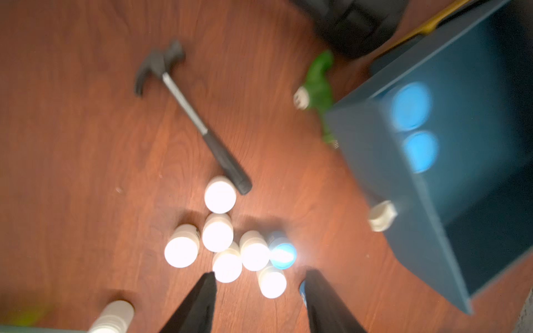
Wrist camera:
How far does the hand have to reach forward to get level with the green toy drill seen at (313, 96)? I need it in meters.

0.170 m.

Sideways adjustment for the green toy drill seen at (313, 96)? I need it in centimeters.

Right 6.0 cm.

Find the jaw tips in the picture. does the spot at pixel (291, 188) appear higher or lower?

Higher.

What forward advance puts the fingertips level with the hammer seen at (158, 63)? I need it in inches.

6.1 in.

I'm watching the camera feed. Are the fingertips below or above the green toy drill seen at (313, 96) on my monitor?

Below.

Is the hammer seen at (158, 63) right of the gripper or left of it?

Left.

